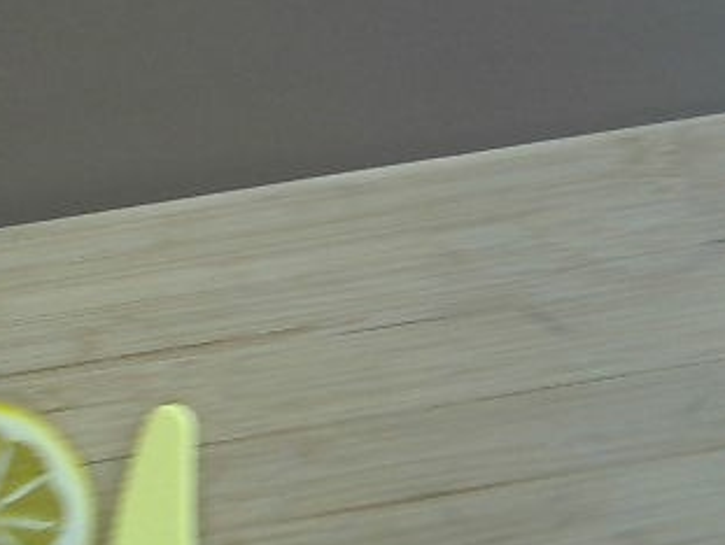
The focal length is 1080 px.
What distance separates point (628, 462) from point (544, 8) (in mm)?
129

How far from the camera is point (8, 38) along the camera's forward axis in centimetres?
29.8

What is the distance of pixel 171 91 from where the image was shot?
0.990 ft

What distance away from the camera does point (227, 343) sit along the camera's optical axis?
282 mm

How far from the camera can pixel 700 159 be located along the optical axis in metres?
0.30

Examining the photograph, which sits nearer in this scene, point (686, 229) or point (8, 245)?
point (8, 245)

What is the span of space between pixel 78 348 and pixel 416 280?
90 millimetres

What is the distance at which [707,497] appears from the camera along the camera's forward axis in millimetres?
294

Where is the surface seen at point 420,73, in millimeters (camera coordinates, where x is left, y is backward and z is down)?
(-16, -310, -57)

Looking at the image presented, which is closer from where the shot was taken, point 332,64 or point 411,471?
point 411,471

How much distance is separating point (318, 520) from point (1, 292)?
0.10 m

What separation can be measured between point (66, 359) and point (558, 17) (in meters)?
0.17

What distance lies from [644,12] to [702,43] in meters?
0.02

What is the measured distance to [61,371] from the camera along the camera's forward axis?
275 millimetres

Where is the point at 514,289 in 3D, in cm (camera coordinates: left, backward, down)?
(-4.0, -29.3, 0.5)

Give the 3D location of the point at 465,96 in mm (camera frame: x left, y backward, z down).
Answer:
(-29, -311, -50)

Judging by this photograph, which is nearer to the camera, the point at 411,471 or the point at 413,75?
the point at 411,471

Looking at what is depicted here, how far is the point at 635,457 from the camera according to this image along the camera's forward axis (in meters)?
0.29

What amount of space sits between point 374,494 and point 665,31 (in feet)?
0.51

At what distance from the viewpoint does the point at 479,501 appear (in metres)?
0.29

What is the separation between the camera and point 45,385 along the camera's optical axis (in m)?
0.27
